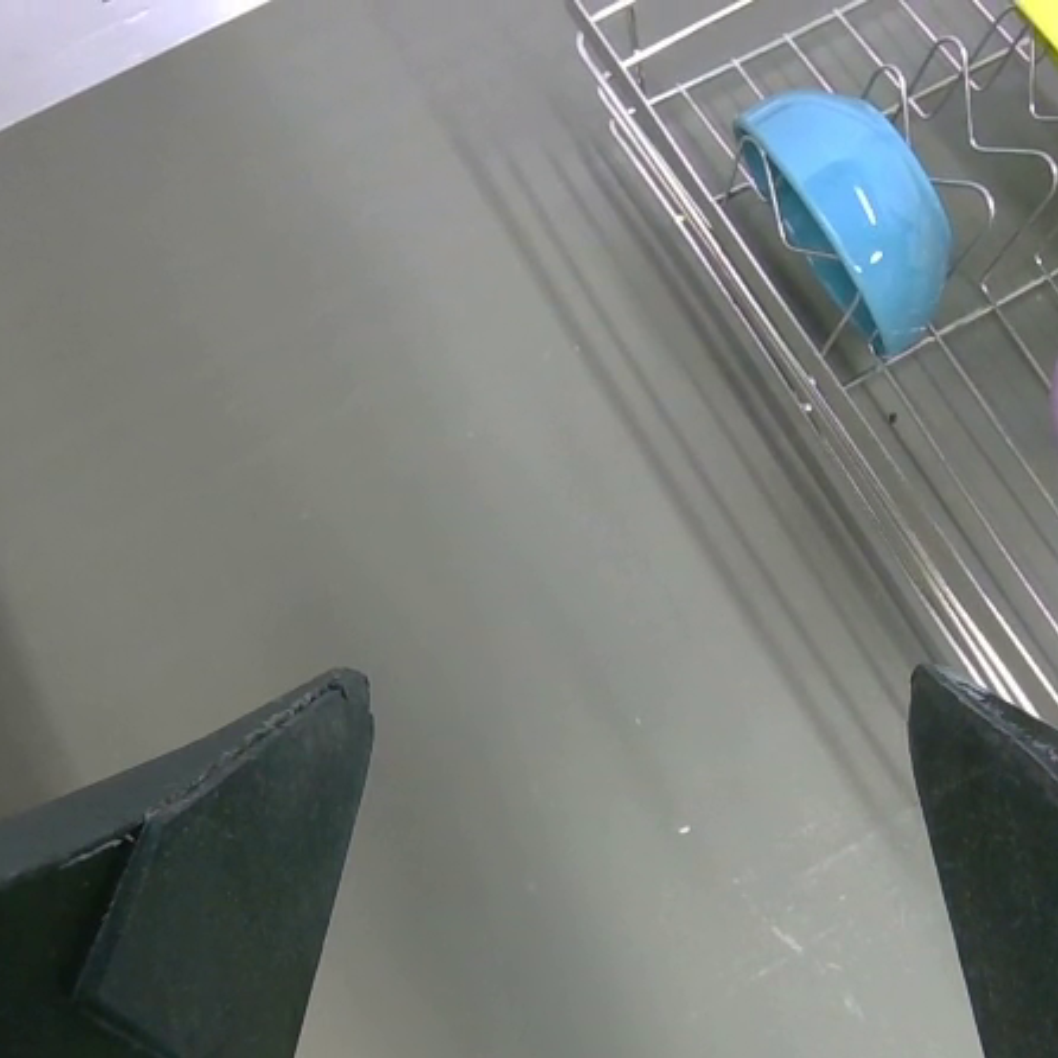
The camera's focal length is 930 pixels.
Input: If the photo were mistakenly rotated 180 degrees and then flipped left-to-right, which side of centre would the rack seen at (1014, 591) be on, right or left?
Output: right
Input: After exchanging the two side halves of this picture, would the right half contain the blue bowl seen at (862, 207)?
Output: no
